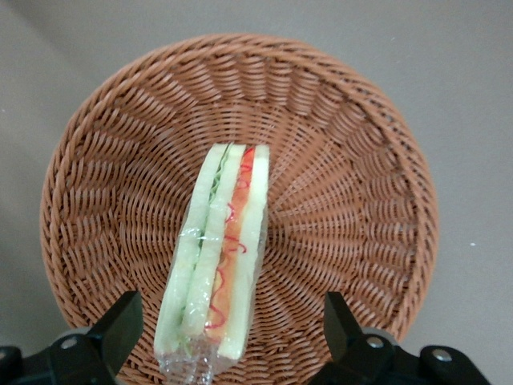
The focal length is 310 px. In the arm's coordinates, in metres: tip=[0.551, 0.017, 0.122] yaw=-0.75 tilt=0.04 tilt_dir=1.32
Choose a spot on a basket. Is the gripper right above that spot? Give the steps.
Basket: pixel (353, 216)
Where the gripper would land: (237, 284)
Error right in the picture: about 0.094 m
Error up in the picture: about 0.019 m
Picture right, in the arm's axes = (cos(yaw), sin(yaw)) = (cos(-0.75), sin(-0.75)) = (0.732, -0.682)
Picture up, in the arm's axes = (-sin(yaw), cos(yaw)) = (0.682, 0.732)
Move = error right * picture right + error up * picture up = 0.094 * (0.732, -0.682) + 0.019 * (0.682, 0.732) = (0.082, -0.050) m
New position = tip + move = (0.551, 0.017) + (0.082, -0.050) = (0.633, -0.033) m
Distance to move = sqrt(0.082^2 + (-0.050)^2) = 0.096 m
Lined up (within 0.02 m)? 0.096 >= 0.02, so no
